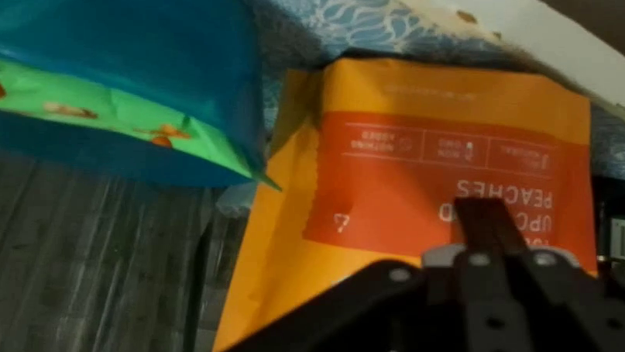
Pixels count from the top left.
What is the distance between the camera and the point at <484, 214>? (Unit: mm) Roughly is fine. Number only. -> 151
Point to the green packet, then give the depth in mm. -> <67, 110>, 136 mm
